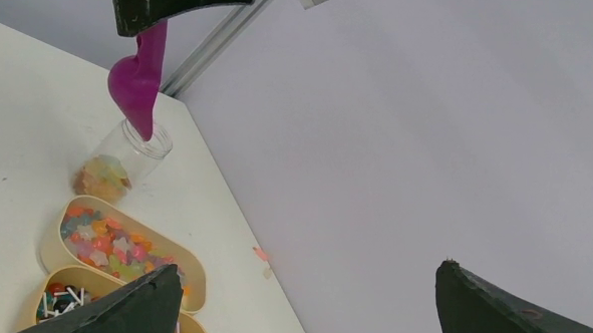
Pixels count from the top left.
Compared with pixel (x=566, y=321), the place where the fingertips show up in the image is higher.
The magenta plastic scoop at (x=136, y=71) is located 0.35 meters from the end effector's fingertips.
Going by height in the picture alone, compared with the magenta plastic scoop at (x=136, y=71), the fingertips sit lower.
